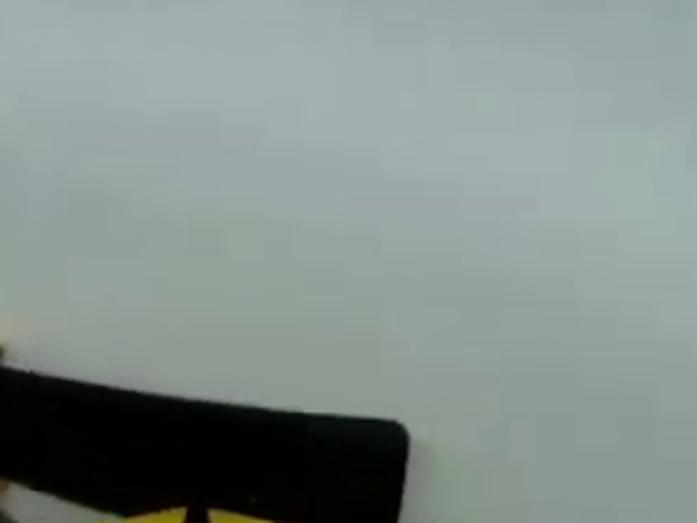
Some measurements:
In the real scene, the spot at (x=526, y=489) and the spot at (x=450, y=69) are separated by 0.116 meters, point to point.
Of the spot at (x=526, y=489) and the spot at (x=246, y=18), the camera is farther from the spot at (x=246, y=18).
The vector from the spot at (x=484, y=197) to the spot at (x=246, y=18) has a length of 0.092 meters.
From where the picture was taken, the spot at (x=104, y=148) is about 0.151 meters away.
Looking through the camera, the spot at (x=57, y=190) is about 0.151 meters away.
